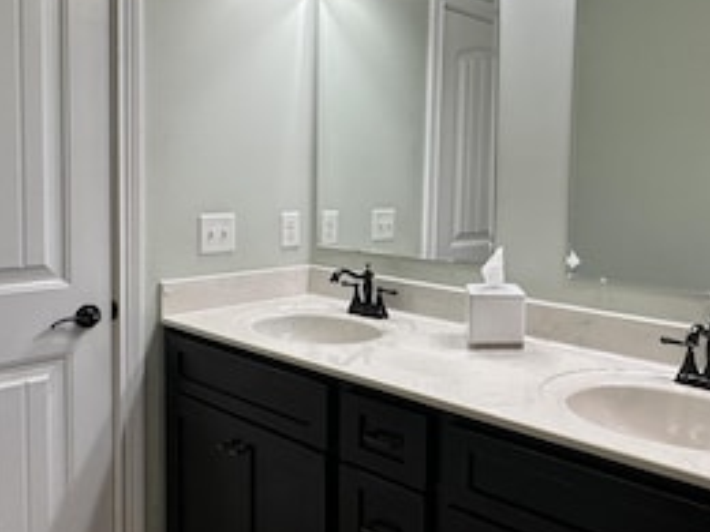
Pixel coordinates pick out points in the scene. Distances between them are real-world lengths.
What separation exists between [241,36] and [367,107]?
44cm

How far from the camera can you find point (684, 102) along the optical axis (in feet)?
4.89

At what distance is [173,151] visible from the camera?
83.0 inches

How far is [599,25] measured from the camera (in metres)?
1.61

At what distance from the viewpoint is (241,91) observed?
7.32ft

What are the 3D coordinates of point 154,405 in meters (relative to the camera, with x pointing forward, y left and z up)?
(2.18, 0.55, -0.39)

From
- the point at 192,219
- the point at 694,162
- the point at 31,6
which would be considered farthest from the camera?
the point at 192,219

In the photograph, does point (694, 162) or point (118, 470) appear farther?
point (118, 470)

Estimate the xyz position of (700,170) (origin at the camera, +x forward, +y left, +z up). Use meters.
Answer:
(1.48, -0.81, 0.22)

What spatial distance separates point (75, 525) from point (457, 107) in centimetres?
155

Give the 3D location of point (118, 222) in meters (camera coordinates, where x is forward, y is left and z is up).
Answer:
(2.01, 0.61, 0.13)

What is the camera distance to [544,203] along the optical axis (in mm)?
1770

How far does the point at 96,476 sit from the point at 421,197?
119 centimetres

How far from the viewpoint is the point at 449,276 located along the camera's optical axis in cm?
206

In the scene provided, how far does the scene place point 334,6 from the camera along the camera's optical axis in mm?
2327

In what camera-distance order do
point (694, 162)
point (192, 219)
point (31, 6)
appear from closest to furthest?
point (694, 162) < point (31, 6) < point (192, 219)

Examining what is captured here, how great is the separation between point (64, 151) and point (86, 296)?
386 mm

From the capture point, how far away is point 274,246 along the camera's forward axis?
7.86 feet

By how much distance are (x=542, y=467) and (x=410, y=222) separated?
1.08 metres

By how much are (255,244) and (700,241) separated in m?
1.40

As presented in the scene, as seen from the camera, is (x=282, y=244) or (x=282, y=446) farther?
(x=282, y=244)

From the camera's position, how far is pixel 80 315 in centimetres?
198

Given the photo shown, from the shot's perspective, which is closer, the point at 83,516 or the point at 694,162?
the point at 694,162
